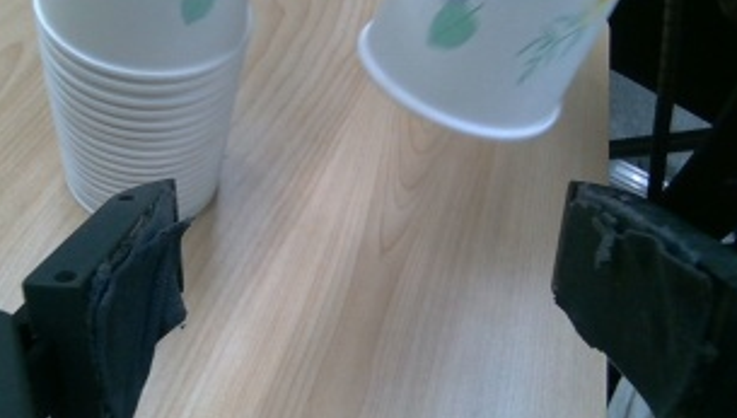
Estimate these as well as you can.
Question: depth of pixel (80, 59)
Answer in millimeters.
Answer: Its depth is about 155 mm.

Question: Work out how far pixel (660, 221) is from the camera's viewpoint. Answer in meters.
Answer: 0.084 m.

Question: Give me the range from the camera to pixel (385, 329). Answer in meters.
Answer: It's 0.246 m away.

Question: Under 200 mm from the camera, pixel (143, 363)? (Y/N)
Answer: Y.

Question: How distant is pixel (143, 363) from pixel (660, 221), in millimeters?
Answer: I get 82 mm.

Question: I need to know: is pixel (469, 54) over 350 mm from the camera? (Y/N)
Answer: N.

